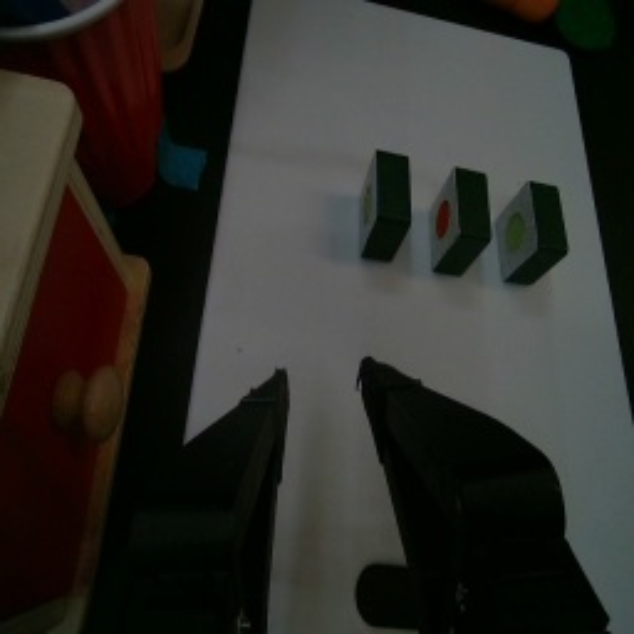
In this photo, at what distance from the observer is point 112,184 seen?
8.09 inches

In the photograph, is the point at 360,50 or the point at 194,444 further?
the point at 360,50

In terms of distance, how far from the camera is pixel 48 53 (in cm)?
13.7

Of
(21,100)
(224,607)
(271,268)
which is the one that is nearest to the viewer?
(224,607)

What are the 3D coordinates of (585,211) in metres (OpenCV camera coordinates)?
(0.191, -0.057, 0.270)

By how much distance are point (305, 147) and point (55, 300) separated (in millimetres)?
167

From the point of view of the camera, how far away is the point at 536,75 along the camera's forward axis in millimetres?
305

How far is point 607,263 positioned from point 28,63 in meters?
0.331

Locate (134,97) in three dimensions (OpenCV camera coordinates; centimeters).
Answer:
(-8.6, -7.7, 17.7)

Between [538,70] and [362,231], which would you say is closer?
[362,231]

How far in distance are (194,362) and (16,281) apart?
0.347 ft

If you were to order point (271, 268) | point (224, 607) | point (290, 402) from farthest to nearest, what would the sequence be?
1. point (271, 268)
2. point (290, 402)
3. point (224, 607)

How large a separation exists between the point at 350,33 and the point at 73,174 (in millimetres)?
226

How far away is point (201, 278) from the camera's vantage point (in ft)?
0.727

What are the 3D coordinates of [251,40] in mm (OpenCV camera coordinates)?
(-49, -150, 274)

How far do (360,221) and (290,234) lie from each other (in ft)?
0.144

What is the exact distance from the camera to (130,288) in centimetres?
20.6

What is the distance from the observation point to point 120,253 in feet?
0.626

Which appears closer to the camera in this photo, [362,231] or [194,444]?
[194,444]

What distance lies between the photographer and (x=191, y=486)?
0.247ft

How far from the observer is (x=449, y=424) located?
9.1 cm

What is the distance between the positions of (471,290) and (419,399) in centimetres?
15.3

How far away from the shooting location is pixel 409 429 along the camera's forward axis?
3.79 inches
